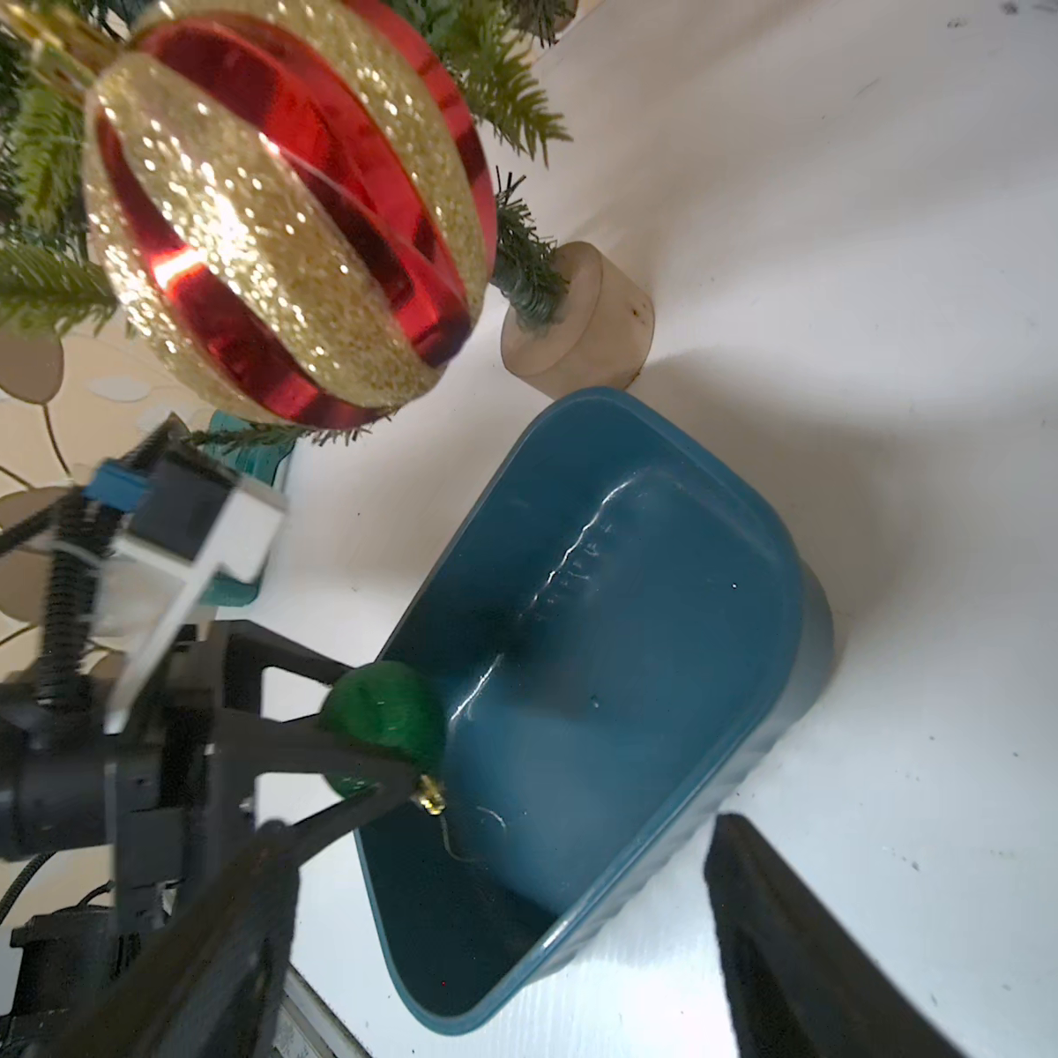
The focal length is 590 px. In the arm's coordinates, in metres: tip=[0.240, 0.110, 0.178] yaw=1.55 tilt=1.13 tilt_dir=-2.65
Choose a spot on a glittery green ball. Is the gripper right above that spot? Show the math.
Glittery green ball: at (384, 718)
Going straight down, the gripper lands at: (853, 842)
Error right in the image ≈ -0.157 m
Error up in the image ≈ 0.045 m
Image right, in the arm's axes = (cos(yaw), sin(yaw)) = (cos(1.55), sin(1.55)) = (0.021, 1.000)
Image up, in the arm's axes = (-sin(yaw), cos(yaw)) = (-1.000, 0.021)
Move = error right * image right + error up * image up = -0.157 * (0.021, 1.000) + 0.045 * (-1.000, 0.021) = (-0.048, -0.156) m
Target = tip + move = (0.240, 0.110) + (-0.048, -0.156) = (0.192, -0.046) m
Length of the move = sqrt((-0.048)^2 + (-0.156)^2) = 0.163 m
Lined up (within 0.02 m)? 0.163 >= 0.02, so no
